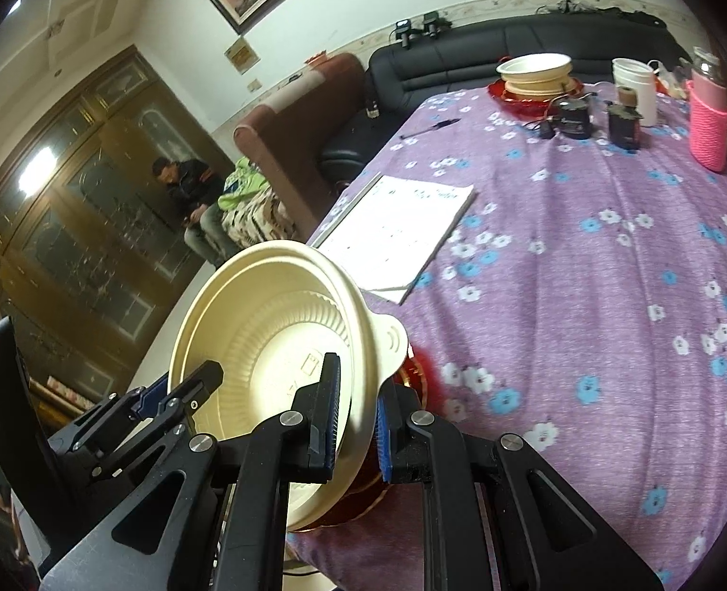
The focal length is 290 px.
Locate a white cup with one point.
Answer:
(641, 88)

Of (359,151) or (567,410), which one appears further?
(359,151)

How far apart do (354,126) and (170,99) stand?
2.411 m

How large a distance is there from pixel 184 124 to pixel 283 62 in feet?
4.777

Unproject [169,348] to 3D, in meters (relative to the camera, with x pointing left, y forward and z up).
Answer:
(1.663, 2.108, -0.465)

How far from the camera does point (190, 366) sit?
16.0cm

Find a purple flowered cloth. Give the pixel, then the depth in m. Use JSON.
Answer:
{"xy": [570, 292], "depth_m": 0.216}

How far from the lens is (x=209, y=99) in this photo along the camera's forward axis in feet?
7.048

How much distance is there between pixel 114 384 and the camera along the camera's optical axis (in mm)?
2054

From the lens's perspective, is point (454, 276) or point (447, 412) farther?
point (454, 276)

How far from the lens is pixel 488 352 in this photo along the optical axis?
8.95 inches

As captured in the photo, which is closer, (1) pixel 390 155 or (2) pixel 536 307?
(2) pixel 536 307

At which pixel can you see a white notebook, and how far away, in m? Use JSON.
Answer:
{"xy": [404, 229], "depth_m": 0.361}

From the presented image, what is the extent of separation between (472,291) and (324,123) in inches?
55.26

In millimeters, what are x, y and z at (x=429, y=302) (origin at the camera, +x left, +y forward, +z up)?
(-65, 283, -7)

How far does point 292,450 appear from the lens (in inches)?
2.75

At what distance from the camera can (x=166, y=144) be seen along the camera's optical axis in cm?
218.7

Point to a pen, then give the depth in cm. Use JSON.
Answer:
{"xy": [433, 127], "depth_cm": 50.1}

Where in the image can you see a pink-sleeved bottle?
(709, 119)

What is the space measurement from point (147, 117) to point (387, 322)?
10.985 feet

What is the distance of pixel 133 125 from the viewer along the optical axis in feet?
6.036

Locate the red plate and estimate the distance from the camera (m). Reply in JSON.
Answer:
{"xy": [419, 371], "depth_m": 0.211}

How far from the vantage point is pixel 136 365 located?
2.259 meters
